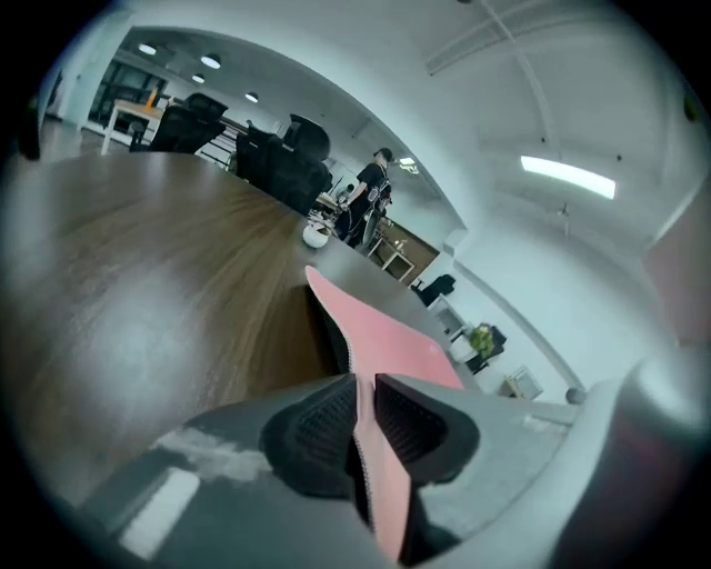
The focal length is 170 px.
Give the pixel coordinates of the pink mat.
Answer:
(382, 332)

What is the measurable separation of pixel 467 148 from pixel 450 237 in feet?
5.843

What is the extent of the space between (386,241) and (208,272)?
4.611 m

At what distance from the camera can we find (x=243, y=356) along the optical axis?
0.391 feet

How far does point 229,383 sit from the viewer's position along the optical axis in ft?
0.311

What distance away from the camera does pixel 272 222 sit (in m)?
0.360

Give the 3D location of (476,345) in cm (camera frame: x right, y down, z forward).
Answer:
(35.2, 17.1, 43.6)

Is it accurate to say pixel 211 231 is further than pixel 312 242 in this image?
No

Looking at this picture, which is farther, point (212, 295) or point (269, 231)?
point (269, 231)

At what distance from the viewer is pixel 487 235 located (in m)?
2.766

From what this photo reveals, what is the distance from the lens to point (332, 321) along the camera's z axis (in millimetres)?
214

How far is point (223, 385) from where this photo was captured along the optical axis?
0.092 meters

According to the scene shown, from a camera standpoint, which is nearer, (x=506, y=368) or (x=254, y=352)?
(x=254, y=352)

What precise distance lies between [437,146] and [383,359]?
313.9 centimetres

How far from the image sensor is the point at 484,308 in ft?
8.228

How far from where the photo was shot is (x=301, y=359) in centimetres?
15.8

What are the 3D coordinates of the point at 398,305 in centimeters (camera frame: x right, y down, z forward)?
(11.9, 5.1, 51.2)

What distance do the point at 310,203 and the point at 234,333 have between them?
87.1 cm
